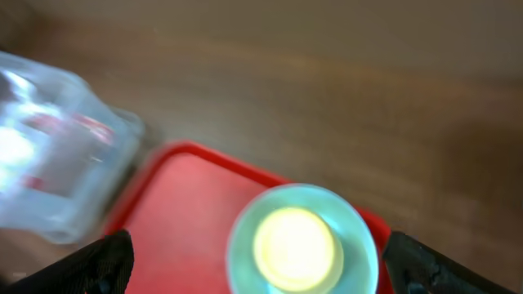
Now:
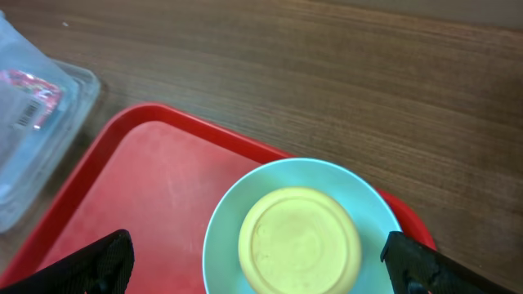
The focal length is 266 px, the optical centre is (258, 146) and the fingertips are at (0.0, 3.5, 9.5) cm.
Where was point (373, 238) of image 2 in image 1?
[353, 247]
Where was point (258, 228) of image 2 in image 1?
[267, 235]
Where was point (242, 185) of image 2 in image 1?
[255, 205]
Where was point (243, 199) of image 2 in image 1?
[256, 216]
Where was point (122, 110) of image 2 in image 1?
[162, 146]
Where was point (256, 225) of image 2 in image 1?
[265, 233]
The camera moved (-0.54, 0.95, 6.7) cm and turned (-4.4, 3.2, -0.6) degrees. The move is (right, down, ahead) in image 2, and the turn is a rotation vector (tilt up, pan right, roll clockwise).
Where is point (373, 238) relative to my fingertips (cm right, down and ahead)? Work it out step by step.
Same point in image 1: (353, 247)
Lens distortion: small
With the camera's turn undone = (353, 247) rotated by (4.4, -3.2, 0.6) degrees = (333, 224)
Parallax in x = 333 - 373 = -40 px
Pixels from centre = 333 - 258 = 75 px
Depth = (focal length · move right - pixels from centre · move ahead) / parallax = (266 · (-0.54) - 75 · 6.7) / (-40) = (-143.64 - 502.5) / (-40) = -646.14 / (-40) = 16.2 cm
Right of the camera = (x - centre x) · depth / focal length = (373 - 258) · 16.2 / 266 = 7.0 cm
Down from the camera = (y - centre y) · depth / focal length = (238 - 146) · 16.2 / 266 = 5.6 cm
Offset = (right, down, depth) - fingertips = (7.0, 5.6, 16.2) - (0.0, 3.5, 9.5) = (7.0, 2.1, 6.7) cm
If I closed now, would that point be between the fingertips? no
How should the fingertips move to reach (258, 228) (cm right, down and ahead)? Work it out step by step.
Same point in image 1: (267, 235)
Lens distortion: small, but the shift is too small to rely on once the turn is undone
Depth ≈ 12.9 cm
Right of the camera = (x - centre x) · depth / focal length = (258 - 258) · 12.9 / 266 = 0.0 cm
Down from the camera = (y - centre y) · depth / focal length = (228 - 146) · 12.9 / 266 = 4.0 cm
Offset = (right, down, depth) - fingertips = (0.0, 4.0, 12.9) - (0.0, 3.5, 9.5) = (0.0, 0.5, 3.4) cm
If I closed now, would that point be between the fingertips? no
